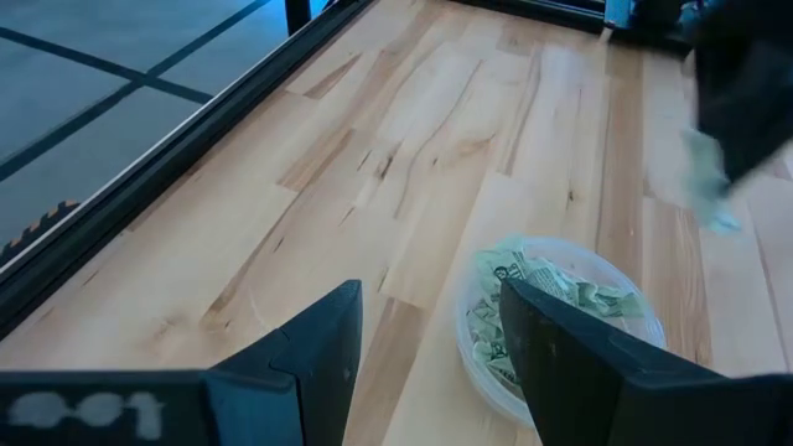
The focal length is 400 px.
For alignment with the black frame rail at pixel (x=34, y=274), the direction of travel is left.
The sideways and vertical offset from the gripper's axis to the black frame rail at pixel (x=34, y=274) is 23.3 centimeters to the left and 5.4 centimeters down.
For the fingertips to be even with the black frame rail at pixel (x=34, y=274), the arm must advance 12.0 centimeters.
